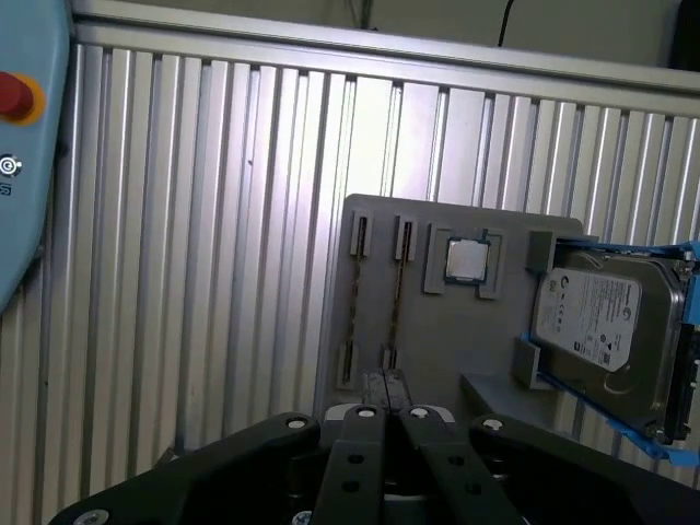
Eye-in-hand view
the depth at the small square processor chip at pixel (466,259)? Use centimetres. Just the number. 35.1
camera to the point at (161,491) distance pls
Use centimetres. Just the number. 7.9
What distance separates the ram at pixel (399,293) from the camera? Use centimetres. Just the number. 35.9
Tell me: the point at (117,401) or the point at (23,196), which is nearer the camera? point at (23,196)
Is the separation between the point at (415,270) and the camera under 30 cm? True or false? false
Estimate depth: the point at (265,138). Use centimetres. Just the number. 35.5
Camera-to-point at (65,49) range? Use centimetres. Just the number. 31.7
